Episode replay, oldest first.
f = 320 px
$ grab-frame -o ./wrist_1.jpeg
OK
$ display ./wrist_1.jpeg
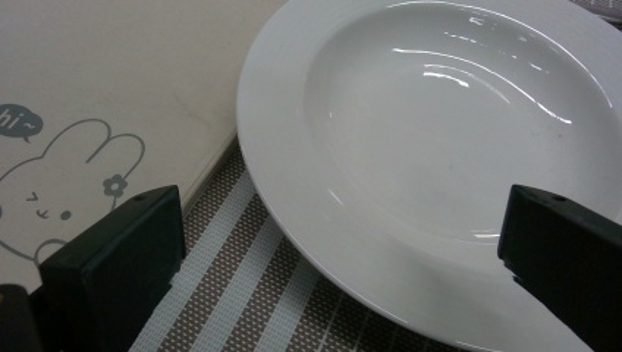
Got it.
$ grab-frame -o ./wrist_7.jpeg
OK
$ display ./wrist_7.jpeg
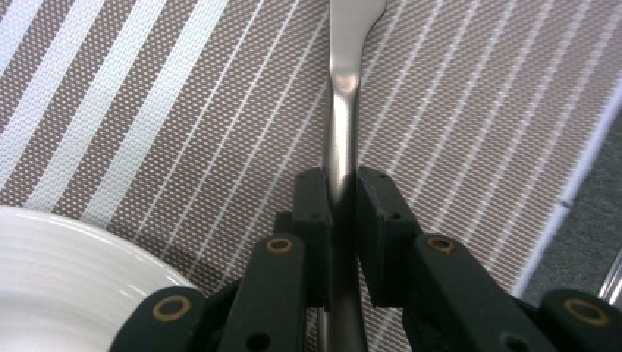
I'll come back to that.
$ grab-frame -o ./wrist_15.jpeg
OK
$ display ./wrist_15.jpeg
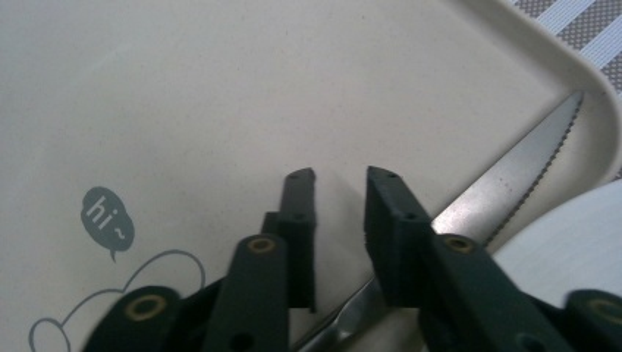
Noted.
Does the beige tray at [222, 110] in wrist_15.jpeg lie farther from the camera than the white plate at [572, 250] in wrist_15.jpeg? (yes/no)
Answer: Yes
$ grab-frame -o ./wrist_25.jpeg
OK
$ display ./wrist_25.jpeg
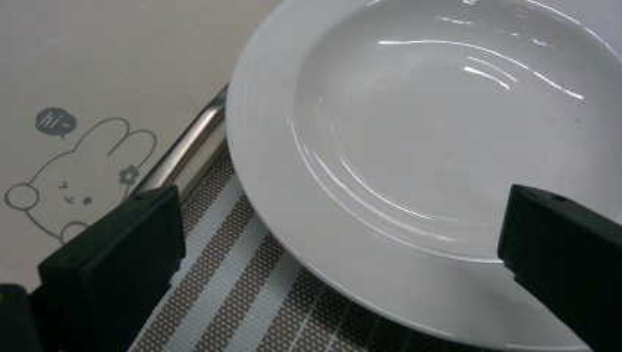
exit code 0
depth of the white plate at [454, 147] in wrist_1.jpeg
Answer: 6.6 in
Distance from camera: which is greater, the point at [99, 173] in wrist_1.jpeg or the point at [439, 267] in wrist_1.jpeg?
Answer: The point at [99, 173] in wrist_1.jpeg
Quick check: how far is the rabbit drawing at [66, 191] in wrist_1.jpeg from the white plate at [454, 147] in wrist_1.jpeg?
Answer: 7.5 in
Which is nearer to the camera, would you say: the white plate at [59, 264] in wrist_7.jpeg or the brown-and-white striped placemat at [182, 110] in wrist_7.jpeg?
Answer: The white plate
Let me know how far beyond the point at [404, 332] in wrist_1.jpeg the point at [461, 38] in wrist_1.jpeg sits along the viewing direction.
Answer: 2.4 in
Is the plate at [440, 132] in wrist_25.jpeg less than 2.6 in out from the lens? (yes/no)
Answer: No
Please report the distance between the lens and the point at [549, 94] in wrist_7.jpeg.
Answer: 5.0 in
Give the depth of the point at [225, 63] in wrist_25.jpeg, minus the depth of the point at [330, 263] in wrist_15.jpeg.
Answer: 3.4 in
